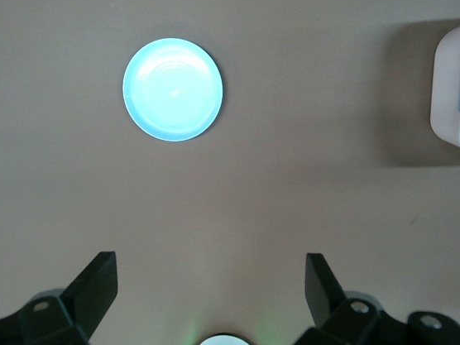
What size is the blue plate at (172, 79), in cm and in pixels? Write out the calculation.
Physical span ≈ 18.6 cm
Edge pixels: (172, 38), (172, 141)
Span in pixels = 141 - 38 = 103 px
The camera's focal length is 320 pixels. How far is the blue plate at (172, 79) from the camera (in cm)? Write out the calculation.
Depth = focal length × physical span / span in pixels = 320 × 18.6 / 103 = 57.8 cm
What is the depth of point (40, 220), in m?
0.680
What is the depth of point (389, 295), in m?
0.657
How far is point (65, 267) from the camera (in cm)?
70.0
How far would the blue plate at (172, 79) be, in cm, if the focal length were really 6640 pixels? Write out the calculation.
Depth = focal length × physical span / span in pixels = 6640 × 18.6 / 103 = 1199.1 cm
